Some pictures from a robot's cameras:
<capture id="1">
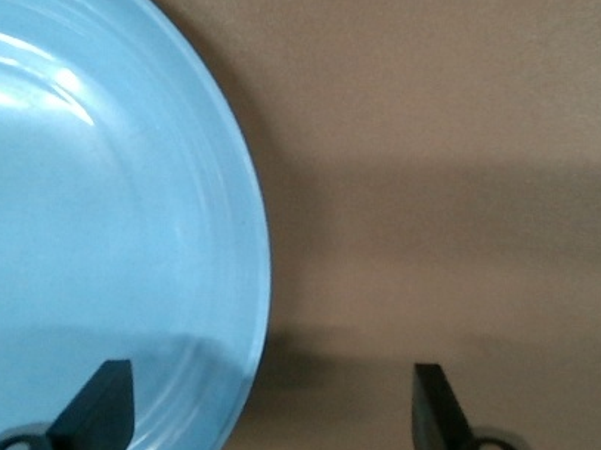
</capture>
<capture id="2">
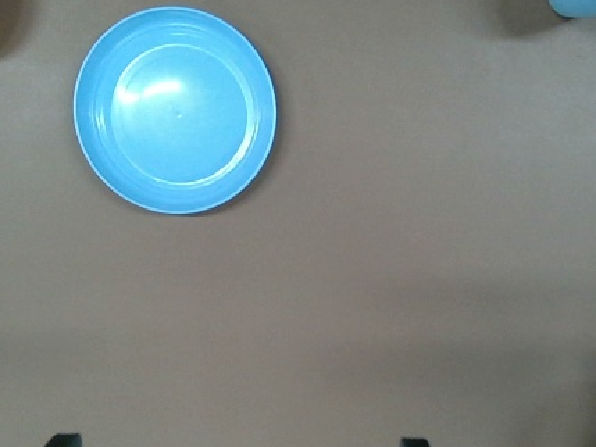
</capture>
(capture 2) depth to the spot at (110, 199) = 56 cm
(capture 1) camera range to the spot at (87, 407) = 13 cm
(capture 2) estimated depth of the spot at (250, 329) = 58 cm
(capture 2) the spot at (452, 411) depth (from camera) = 61 cm
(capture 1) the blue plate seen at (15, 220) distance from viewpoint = 17 cm
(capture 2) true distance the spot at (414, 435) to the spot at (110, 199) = 43 cm
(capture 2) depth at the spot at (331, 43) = 55 cm
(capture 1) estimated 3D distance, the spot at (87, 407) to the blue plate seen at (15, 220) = 7 cm
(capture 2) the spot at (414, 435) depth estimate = 61 cm
